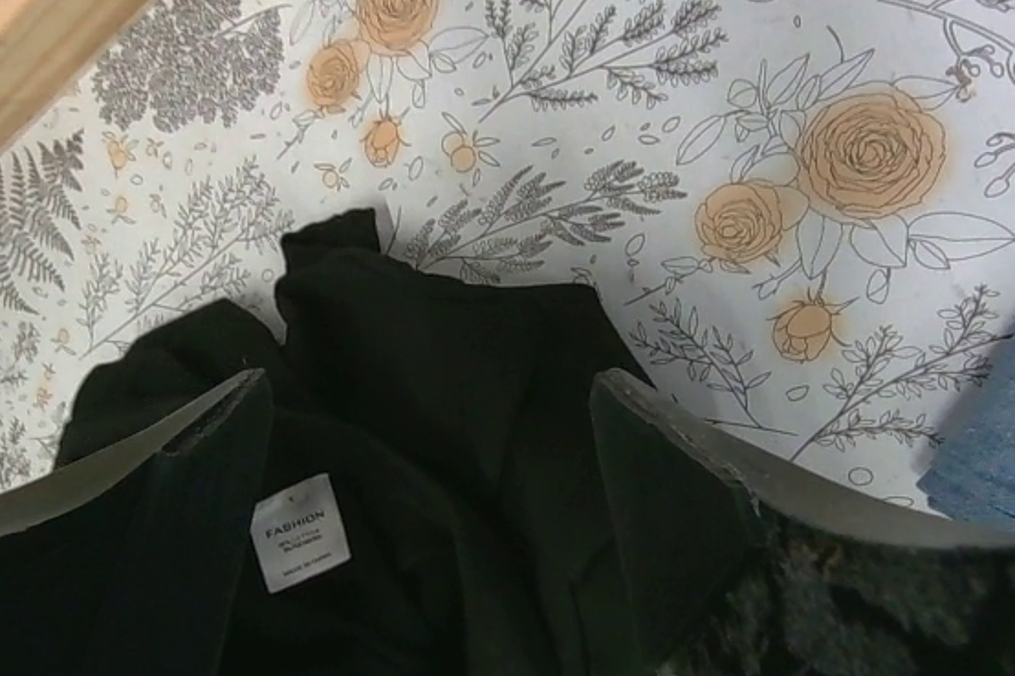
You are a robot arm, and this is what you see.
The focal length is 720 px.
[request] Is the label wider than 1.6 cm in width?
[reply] Yes.
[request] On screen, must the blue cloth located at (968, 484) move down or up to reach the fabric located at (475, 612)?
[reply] Down.
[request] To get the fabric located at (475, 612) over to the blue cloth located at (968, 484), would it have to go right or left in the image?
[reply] Right.
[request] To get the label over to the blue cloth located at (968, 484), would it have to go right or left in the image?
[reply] Right.
